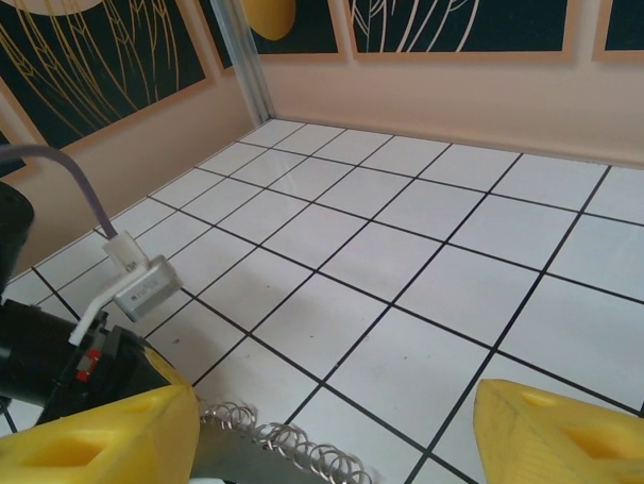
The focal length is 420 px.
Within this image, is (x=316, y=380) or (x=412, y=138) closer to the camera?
(x=316, y=380)

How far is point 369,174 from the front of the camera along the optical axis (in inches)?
23.36

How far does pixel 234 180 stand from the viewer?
0.68 meters

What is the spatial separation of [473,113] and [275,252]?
353mm

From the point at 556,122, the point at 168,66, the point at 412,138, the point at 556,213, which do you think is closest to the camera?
the point at 556,213

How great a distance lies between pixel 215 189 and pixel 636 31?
1.862 ft

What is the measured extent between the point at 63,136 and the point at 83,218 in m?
0.13

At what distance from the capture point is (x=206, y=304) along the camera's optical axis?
459mm

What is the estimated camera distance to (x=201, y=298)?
0.47 metres

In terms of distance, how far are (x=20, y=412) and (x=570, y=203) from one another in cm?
59.4

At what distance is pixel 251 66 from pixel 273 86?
5.8cm

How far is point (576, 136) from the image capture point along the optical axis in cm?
52.4

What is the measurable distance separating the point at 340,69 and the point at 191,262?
426 mm

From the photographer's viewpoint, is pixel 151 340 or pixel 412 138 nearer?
pixel 151 340

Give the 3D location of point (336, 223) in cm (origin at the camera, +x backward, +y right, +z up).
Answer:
(-52.0, 1.8, 2.2)

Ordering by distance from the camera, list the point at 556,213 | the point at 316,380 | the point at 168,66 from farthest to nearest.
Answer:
the point at 168,66, the point at 556,213, the point at 316,380

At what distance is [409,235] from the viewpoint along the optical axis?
0.47 metres

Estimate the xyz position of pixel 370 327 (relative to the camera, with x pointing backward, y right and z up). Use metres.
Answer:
(-0.380, 0.044, -0.077)

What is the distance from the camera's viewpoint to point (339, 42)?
0.69 m

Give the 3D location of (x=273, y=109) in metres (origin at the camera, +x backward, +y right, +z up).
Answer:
(-0.916, -0.105, 0.288)

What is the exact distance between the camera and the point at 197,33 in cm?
78.4

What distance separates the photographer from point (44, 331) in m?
0.27

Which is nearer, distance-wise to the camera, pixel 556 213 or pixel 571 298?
pixel 571 298
